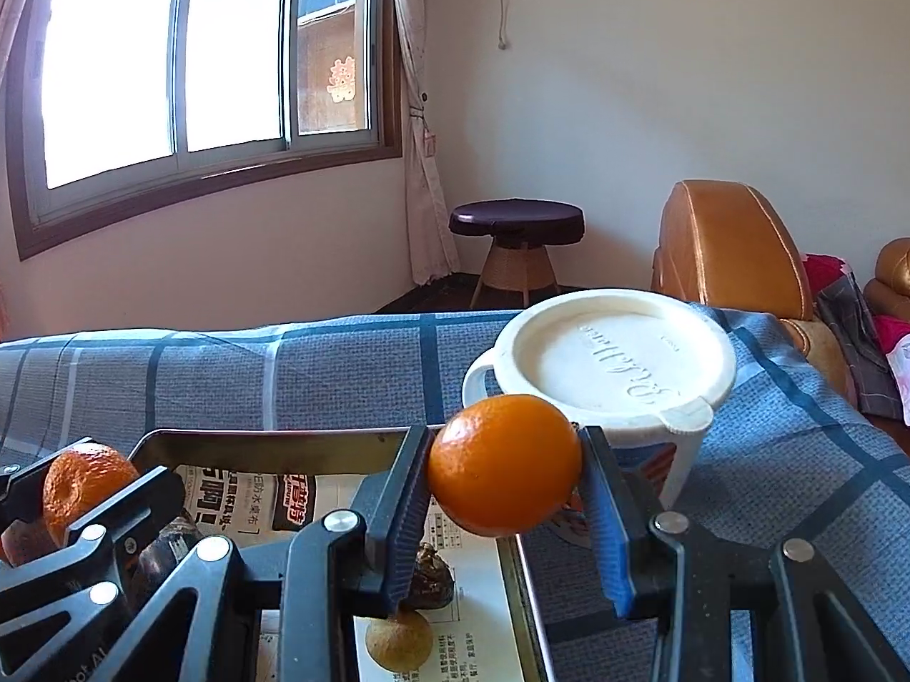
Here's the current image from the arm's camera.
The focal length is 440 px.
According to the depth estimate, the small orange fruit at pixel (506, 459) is 0.098 m from the camera.
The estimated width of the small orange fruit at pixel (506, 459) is 0.038 m.
